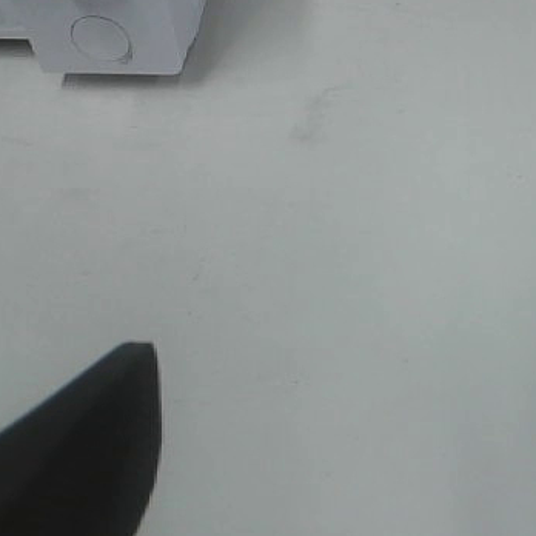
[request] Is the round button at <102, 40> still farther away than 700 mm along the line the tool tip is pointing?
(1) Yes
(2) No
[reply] (2)
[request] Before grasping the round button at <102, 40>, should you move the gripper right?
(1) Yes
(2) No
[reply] (2)
